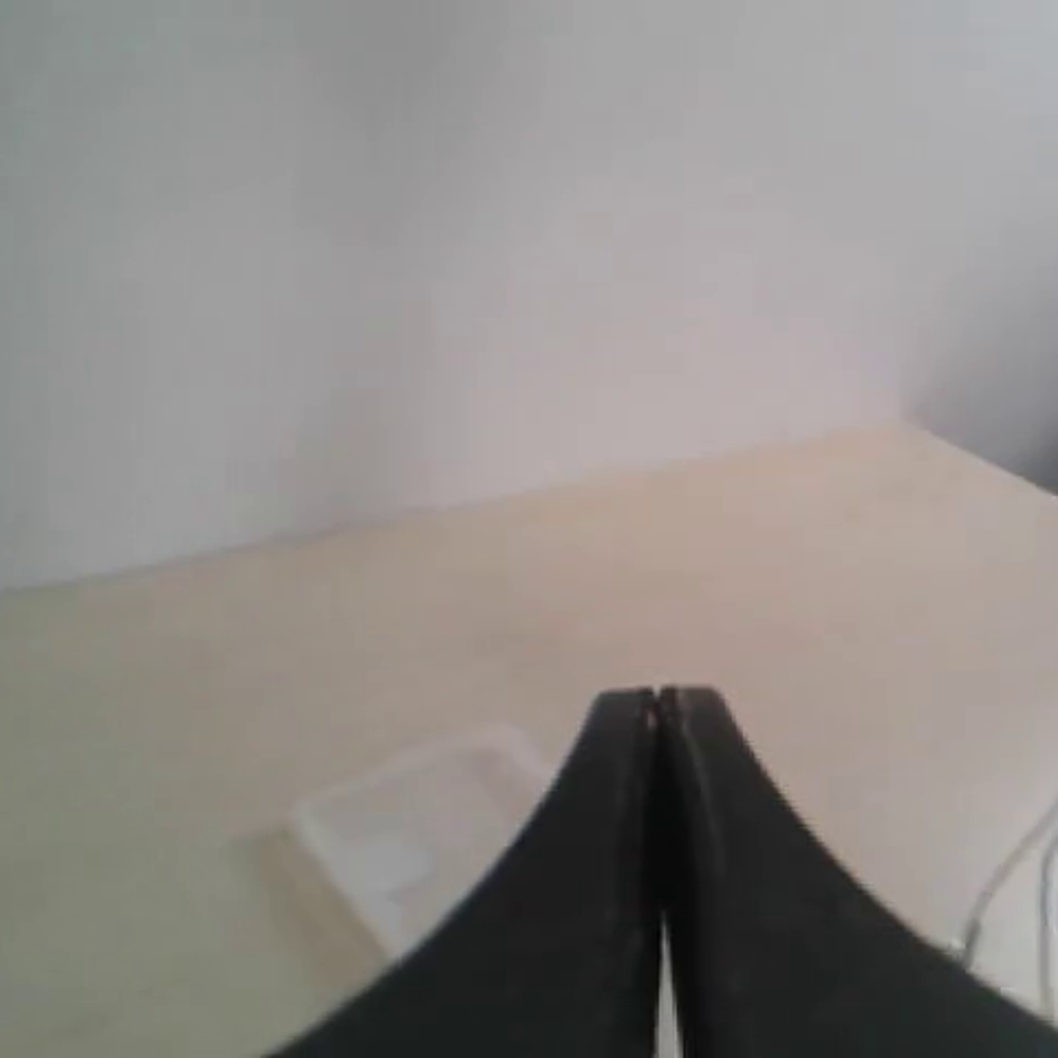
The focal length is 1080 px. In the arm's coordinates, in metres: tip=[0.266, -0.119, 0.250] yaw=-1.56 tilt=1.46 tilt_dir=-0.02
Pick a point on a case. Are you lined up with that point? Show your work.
Case: at (417, 818)
Spot straight below the gripper: below the image
Gap right in the image ≈ -0.034 m
Gap up in the image ≈ 0.280 m
Image right, in the arm's axes = (cos(yaw), sin(yaw)) = (cos(-1.56), sin(-1.56)) = (0.011, -1.000)
Image up, in the arm's axes = (-sin(yaw), cos(yaw)) = (1.000, 0.011)
Move = gap right × image right + gap up × image up = -0.034 × (0.011, -1.000) + 0.280 × (1.000, 0.011) = (0.280, 0.037) m
Goal = tip + move = (0.266, -0.119) + (0.280, 0.037) = (0.546, -0.082) m
Distance to move = √(0.280² + 0.037²) = 0.282 m
Lined up (within 0.02 m)? 0.282 ≥ 0.02, so no
